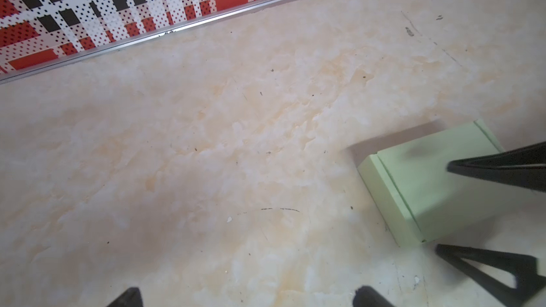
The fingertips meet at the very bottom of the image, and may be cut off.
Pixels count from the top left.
left or right from the fingertips to the pale mint-green cardboard paper box at (430, 202)	Right
fingertip approach distance the pale mint-green cardboard paper box at (430, 202)	138 millimetres
